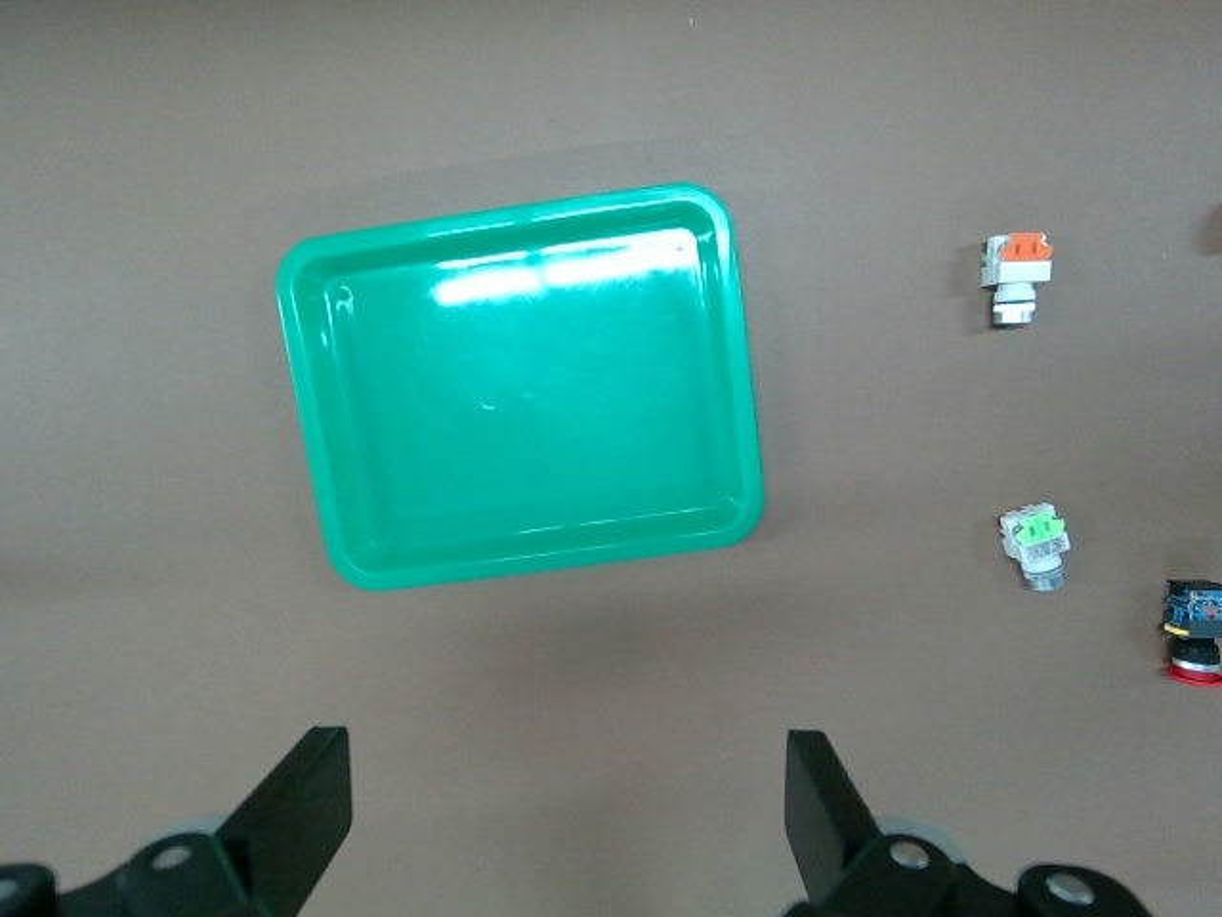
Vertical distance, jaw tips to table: 42 cm
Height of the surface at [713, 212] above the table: 3 cm
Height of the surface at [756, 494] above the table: 3 cm
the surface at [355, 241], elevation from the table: 3 cm
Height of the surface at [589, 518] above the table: 0 cm
